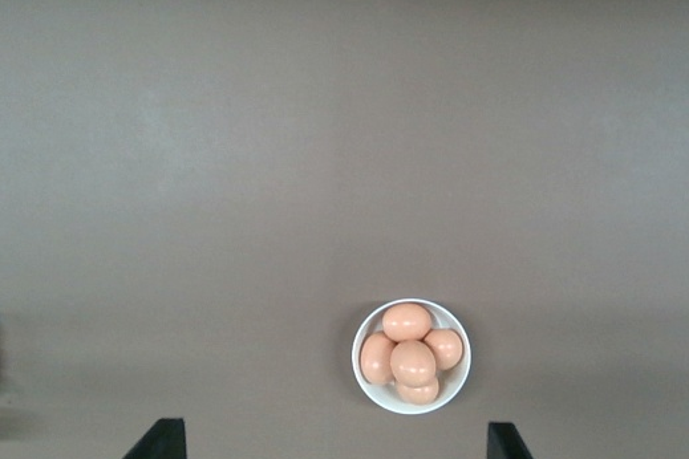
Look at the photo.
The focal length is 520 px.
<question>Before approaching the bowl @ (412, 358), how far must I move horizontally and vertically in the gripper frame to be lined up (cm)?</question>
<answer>4.9 centimeters to the right, 8.6 centimeters down</answer>
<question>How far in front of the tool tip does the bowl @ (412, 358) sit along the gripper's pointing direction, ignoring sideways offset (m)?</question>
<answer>approximately 0.320 meters</answer>
